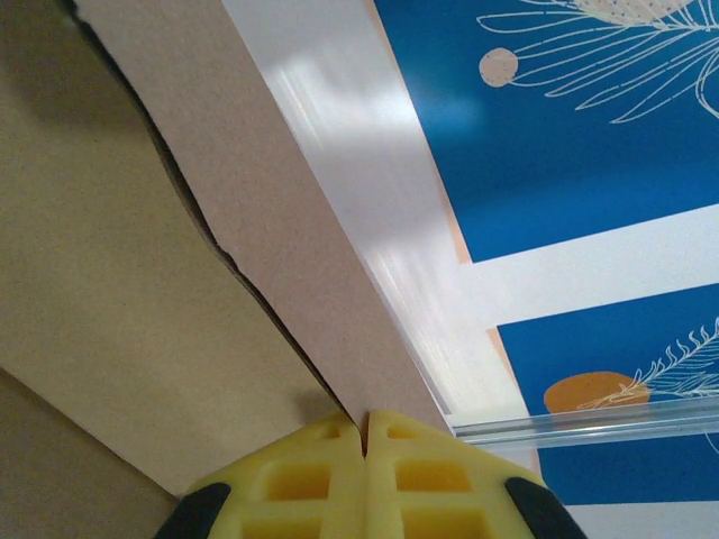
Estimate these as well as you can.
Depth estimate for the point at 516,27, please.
Approximately 396 mm
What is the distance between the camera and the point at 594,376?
Approximately 692 mm
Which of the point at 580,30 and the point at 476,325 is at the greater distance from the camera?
The point at 476,325
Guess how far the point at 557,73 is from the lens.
Approximately 416 mm
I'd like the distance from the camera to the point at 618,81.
Approximately 414 mm
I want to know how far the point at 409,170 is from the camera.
Approximately 502 mm
